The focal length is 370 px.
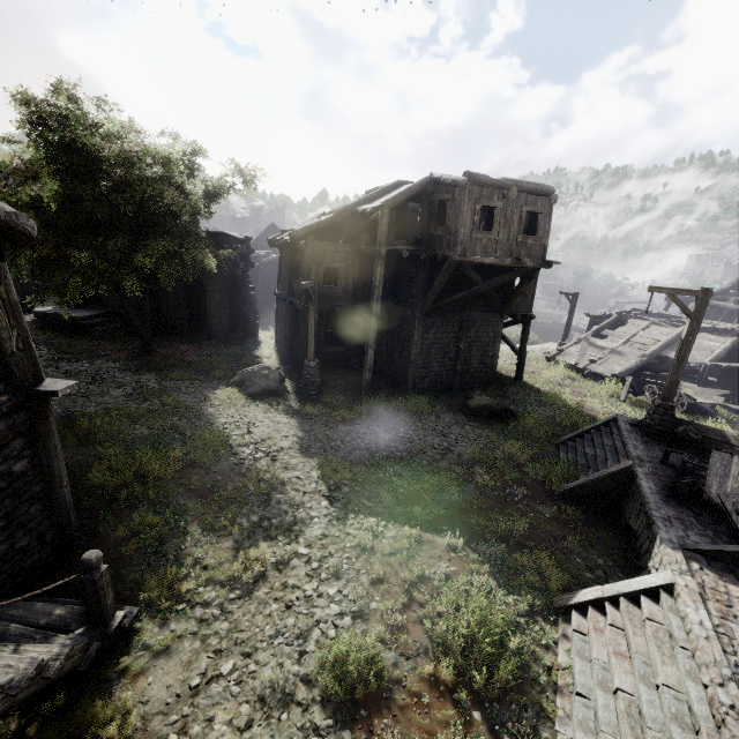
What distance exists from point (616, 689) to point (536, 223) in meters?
15.4

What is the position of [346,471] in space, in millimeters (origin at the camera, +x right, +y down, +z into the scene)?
(-688, 3122, 11289)

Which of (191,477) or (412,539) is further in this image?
(191,477)

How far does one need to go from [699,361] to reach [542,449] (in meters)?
13.7

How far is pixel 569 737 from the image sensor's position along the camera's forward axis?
5.43m

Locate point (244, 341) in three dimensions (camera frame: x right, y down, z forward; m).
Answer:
(-8.42, -1.90, 24.83)

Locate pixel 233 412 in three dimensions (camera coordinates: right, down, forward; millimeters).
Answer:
(-5072, 1619, 13812)

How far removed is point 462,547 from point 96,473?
9211mm

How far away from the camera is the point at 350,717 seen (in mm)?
5523

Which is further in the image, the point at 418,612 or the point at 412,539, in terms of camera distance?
the point at 412,539

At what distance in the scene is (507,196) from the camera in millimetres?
14633

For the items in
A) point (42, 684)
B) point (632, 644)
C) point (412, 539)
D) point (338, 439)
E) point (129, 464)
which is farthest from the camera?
point (338, 439)

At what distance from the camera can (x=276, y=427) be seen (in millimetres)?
13219

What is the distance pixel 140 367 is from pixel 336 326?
36.5ft

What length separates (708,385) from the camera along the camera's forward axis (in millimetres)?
21641

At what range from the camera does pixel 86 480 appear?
9312 millimetres

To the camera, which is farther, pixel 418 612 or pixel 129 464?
pixel 129 464

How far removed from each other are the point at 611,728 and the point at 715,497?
6011 millimetres

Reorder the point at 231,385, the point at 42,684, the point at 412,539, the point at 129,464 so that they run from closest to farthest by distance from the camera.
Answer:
the point at 42,684
the point at 412,539
the point at 129,464
the point at 231,385

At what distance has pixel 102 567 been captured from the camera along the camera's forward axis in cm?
580

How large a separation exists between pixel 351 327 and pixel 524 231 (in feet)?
33.6

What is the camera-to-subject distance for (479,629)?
259 inches

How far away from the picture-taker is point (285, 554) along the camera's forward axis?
8.13m
